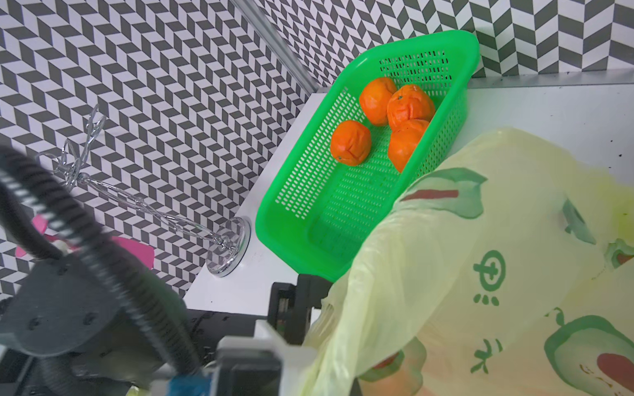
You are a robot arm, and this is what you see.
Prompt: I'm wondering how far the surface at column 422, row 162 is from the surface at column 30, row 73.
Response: 70.8 cm

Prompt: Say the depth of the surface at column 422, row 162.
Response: 37.1 cm

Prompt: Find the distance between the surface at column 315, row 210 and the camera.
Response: 55.2 cm

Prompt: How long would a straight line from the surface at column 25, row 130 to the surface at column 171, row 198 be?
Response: 28.1 cm

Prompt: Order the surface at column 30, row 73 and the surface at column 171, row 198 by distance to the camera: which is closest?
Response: The surface at column 30, row 73

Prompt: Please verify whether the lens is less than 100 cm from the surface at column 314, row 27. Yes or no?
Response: Yes

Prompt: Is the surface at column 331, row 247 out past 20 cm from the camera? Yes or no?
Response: Yes

